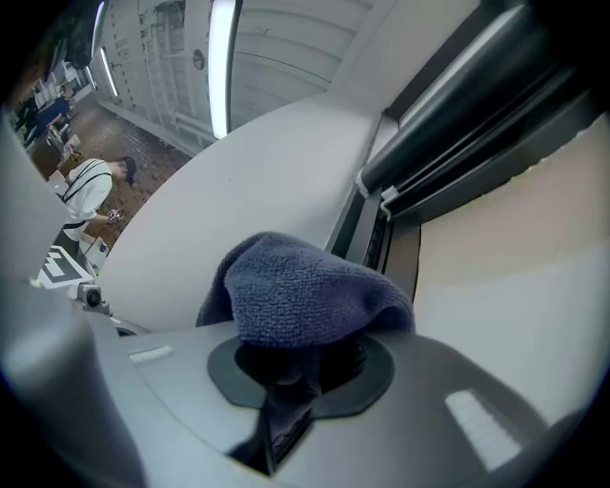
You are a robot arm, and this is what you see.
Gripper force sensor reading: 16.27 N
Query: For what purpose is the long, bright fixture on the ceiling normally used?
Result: Lighting the room
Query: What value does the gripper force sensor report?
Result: 16.27 N
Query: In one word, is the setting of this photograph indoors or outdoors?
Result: Indoors
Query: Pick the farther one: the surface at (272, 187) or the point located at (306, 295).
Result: surface at (272, 187)
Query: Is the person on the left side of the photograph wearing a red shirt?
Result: No, the person is wearing a white shirt.
